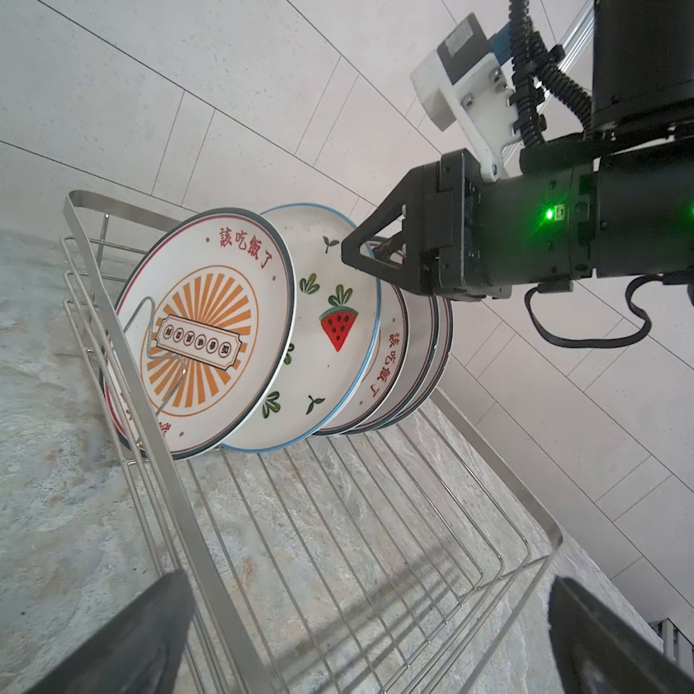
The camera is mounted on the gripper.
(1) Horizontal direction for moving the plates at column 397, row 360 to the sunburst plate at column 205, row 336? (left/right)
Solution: Left.
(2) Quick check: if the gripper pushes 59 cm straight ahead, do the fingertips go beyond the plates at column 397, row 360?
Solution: Yes.
